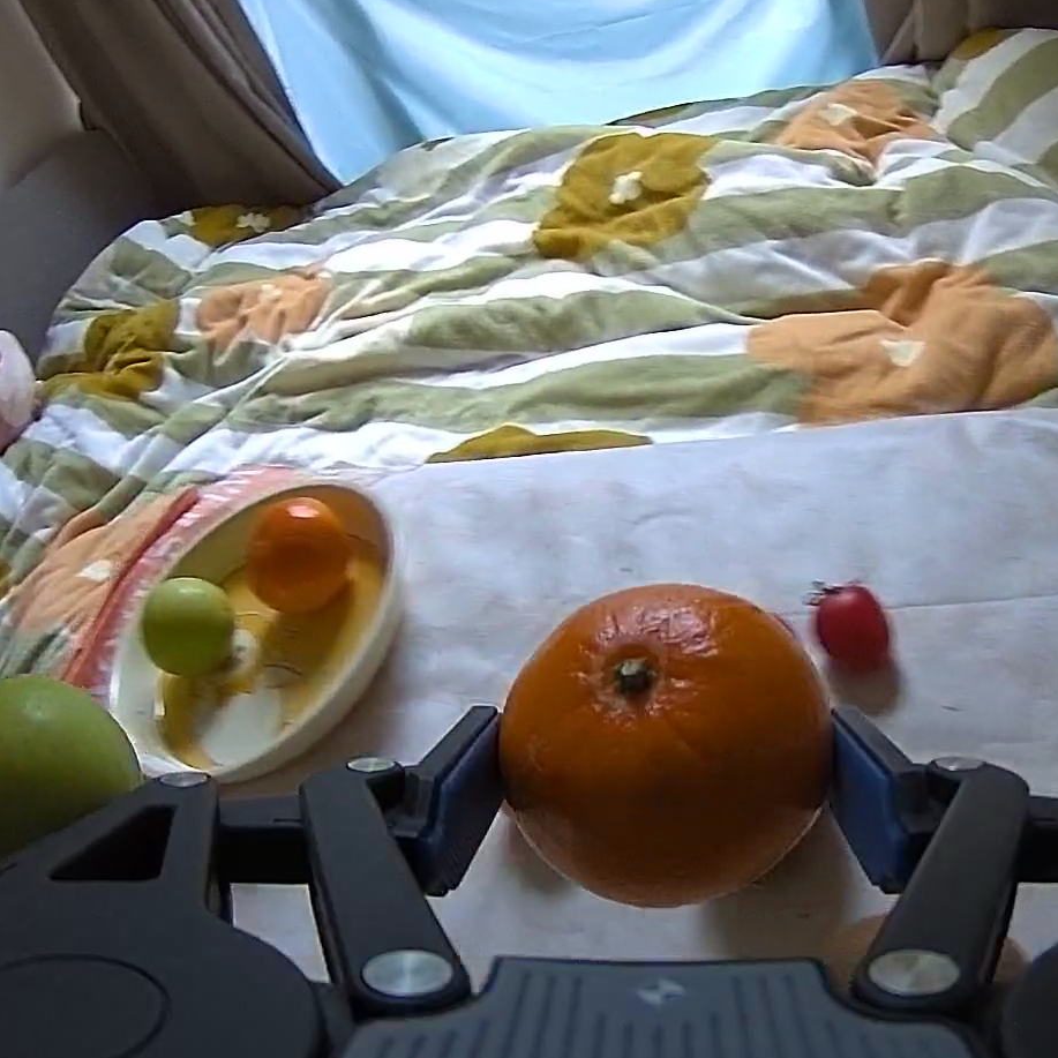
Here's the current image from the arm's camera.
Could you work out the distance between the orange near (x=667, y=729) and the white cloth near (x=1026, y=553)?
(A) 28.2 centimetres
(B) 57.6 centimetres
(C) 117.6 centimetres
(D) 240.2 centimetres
A
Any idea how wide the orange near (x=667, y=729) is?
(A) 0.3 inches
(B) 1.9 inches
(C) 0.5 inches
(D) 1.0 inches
B
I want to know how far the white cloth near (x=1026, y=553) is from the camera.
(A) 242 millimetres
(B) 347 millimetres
B
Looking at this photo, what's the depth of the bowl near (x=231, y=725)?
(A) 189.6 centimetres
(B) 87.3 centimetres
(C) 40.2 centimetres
C
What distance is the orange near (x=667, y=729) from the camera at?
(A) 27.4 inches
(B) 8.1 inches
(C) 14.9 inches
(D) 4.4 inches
D
